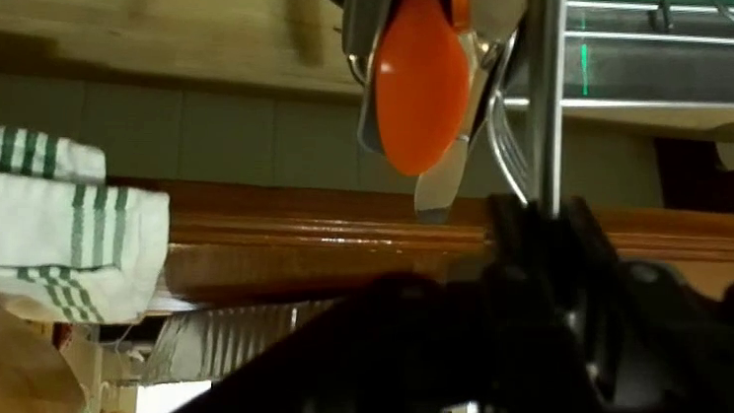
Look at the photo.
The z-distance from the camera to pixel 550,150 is 148 mm.
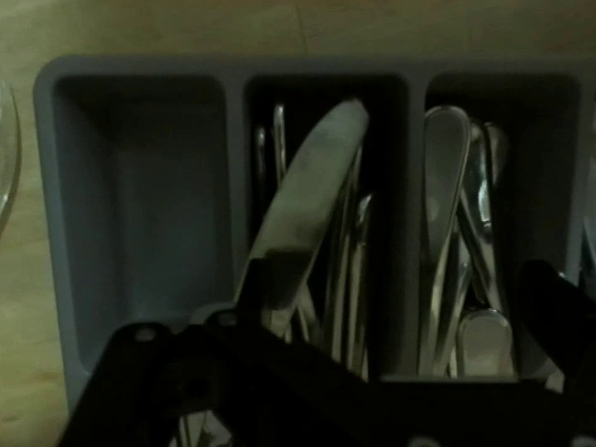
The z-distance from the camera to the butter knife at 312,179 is 155 mm.
